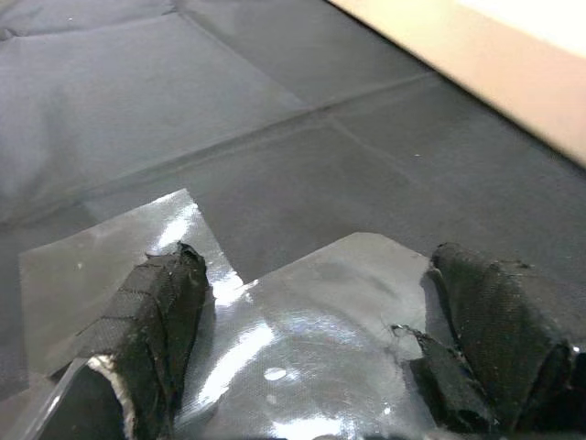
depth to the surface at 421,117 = 181 millimetres
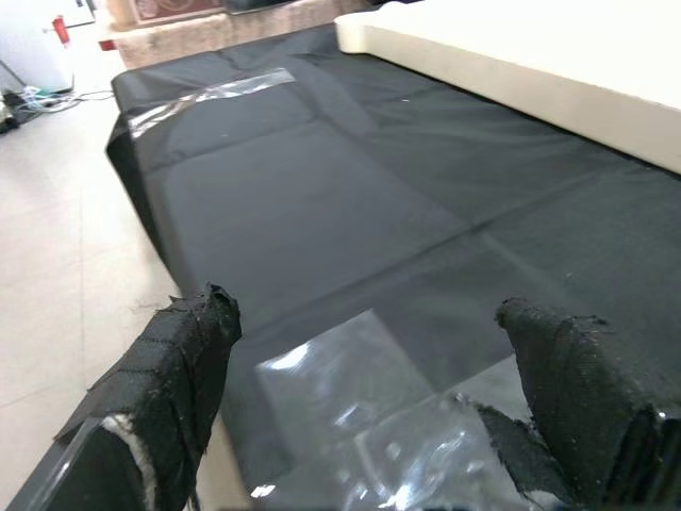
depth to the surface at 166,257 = 261 millimetres
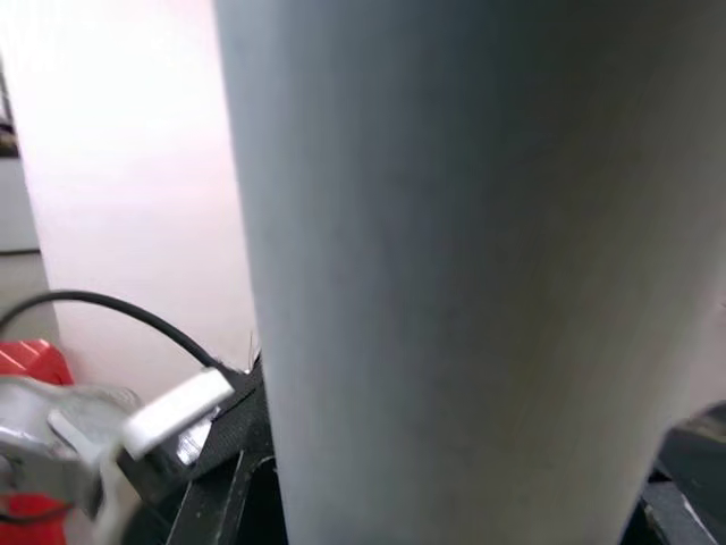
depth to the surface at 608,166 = 40 millimetres
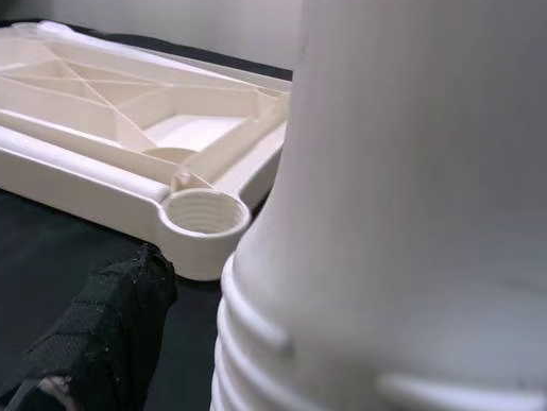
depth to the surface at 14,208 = 289 millimetres
